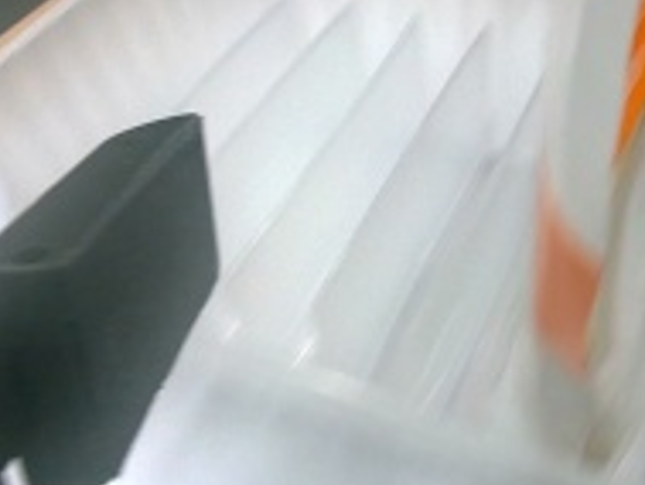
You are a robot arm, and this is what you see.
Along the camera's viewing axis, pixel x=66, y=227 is 8.0 cm out.
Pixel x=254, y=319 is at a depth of 21.1 cm.
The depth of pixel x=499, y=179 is 28.0 cm.
